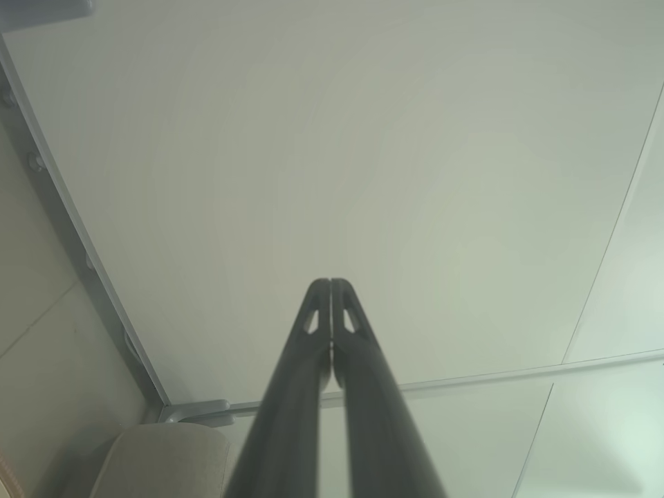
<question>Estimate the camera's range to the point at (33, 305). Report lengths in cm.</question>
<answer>About 62.5cm.</answer>
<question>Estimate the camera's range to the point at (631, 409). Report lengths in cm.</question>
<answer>About 106.3cm.</answer>
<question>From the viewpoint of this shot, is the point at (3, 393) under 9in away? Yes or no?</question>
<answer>No.</answer>
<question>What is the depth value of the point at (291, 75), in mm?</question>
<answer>About 586mm.</answer>
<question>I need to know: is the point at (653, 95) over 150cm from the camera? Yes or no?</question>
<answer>No.</answer>
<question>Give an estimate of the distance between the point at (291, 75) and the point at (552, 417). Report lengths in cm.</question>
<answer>About 126.2cm.</answer>
